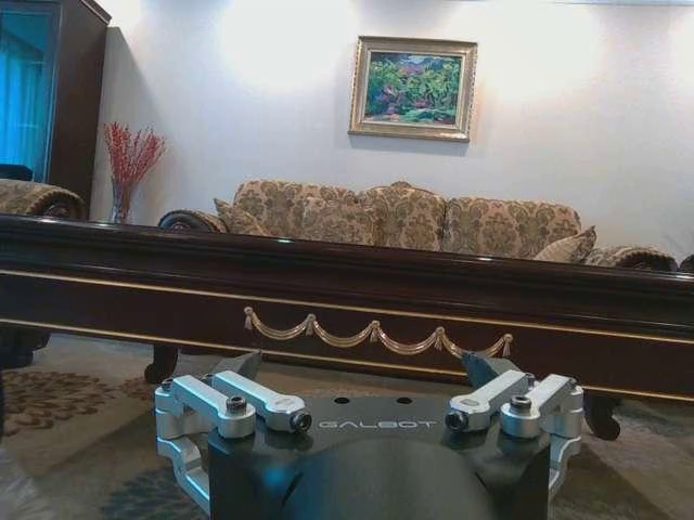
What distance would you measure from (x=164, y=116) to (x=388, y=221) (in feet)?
5.895

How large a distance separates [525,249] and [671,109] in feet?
4.619

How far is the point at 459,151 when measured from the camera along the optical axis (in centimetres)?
279.6

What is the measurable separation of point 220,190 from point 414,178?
133.1 cm

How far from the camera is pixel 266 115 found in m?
2.936

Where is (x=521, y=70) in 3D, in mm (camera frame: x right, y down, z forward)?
(1188, -1251, 2765)

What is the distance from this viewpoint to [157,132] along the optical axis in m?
3.007

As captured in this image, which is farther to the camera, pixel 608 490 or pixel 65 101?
pixel 65 101

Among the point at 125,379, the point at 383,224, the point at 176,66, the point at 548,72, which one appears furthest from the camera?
the point at 176,66

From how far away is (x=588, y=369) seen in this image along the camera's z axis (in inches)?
27.27

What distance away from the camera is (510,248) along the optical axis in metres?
2.384

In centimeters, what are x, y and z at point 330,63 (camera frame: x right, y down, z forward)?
(-6.7, -135.8, 290.0)

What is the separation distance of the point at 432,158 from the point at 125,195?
2.061m

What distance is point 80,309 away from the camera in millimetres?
785

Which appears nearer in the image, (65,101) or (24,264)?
(24,264)

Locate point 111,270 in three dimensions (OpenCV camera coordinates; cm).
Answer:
(-41.9, 1.7, 77.6)

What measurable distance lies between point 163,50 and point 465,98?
2.151m

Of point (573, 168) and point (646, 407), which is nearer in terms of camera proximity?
point (646, 407)

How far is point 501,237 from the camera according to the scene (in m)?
2.407

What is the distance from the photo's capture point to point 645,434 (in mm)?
1426

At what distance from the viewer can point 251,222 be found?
2187 mm

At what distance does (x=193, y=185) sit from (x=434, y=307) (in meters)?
2.615

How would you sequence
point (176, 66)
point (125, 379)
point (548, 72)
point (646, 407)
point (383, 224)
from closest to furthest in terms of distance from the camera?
point (125, 379) < point (646, 407) < point (383, 224) < point (548, 72) < point (176, 66)
